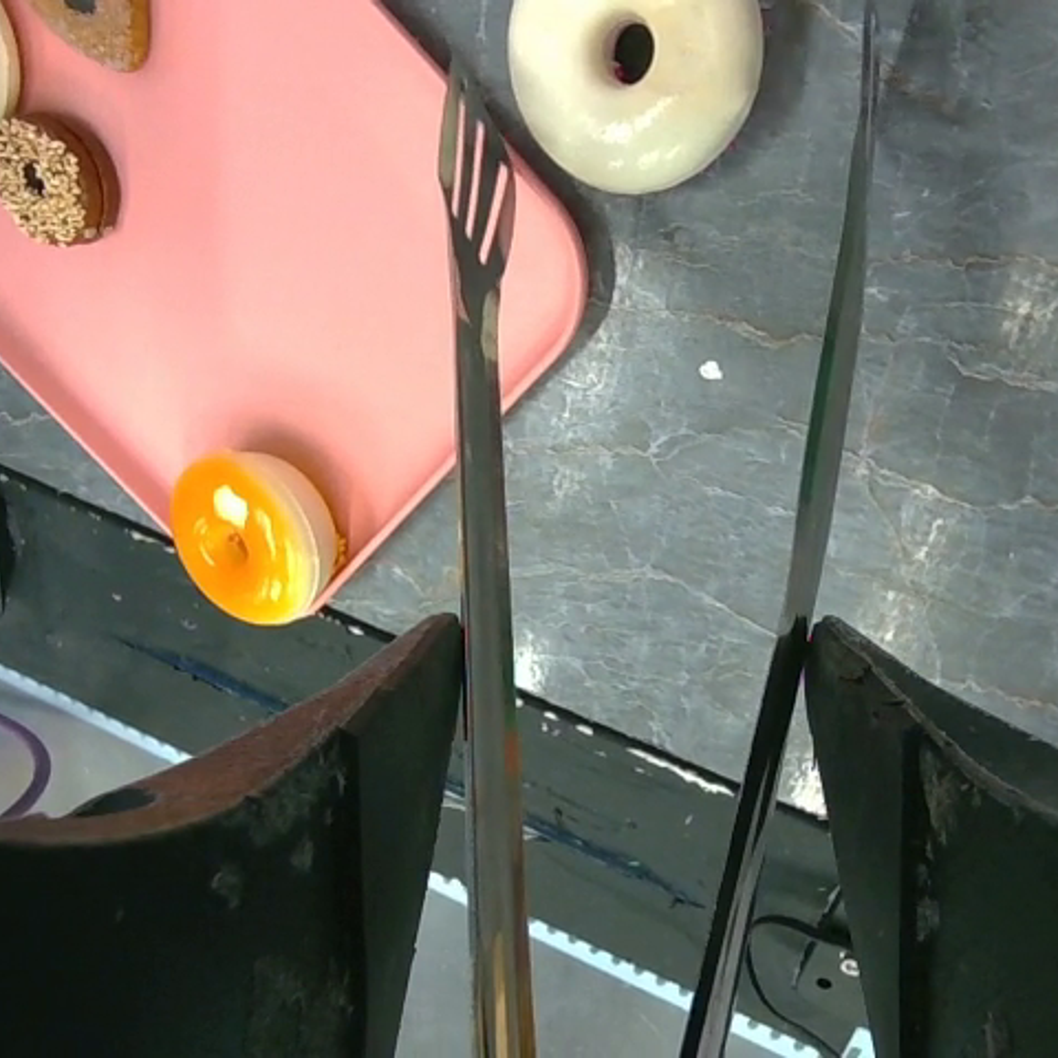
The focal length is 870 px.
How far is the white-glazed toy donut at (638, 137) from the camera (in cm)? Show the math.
Real span ≈ 6.4 cm
Edges: (516, 96), (752, 96)
Apparent span = 752 − 516 = 236 px
Distance from the camera = focal length × real span / apparent span = 870 × 6.4 / 236 = 23.6 cm
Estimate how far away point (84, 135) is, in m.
0.309
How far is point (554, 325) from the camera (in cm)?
28.2
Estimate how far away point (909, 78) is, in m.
0.228
